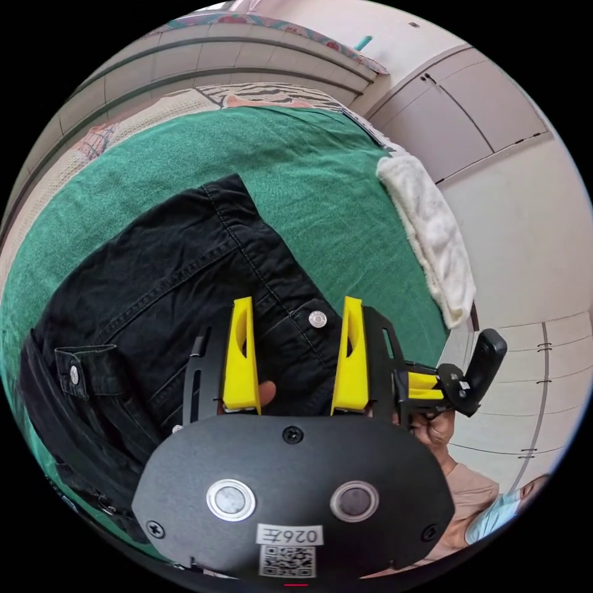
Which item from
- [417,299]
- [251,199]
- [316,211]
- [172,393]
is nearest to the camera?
[172,393]

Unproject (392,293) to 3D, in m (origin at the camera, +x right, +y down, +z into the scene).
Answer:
(0.197, -0.016, 0.332)

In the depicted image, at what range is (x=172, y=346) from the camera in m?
0.16

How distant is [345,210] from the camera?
1.013ft

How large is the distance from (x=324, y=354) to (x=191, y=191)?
283 millimetres

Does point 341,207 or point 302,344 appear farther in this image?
point 341,207

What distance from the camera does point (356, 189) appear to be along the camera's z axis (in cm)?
33.7

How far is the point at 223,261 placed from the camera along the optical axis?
0.19 meters

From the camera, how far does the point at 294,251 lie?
9.81 inches

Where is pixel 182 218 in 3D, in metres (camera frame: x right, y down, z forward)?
(-0.145, -0.103, 0.175)

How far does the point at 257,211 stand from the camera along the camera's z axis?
215mm

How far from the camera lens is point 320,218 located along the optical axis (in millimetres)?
279

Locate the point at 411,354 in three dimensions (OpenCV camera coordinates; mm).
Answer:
(259, 123, 339)

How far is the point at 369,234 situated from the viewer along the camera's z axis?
32.7cm

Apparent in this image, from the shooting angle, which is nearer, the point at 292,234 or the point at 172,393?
the point at 172,393

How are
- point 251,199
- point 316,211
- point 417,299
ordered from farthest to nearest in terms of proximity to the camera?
point 417,299, point 316,211, point 251,199

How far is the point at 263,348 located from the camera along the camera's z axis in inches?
7.83

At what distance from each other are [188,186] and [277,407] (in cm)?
33.4

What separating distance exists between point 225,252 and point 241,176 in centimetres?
15.0

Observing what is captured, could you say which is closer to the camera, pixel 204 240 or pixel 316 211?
pixel 204 240

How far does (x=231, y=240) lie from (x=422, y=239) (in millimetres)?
476

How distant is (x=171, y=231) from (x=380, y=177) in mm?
501

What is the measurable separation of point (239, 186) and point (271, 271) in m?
0.13
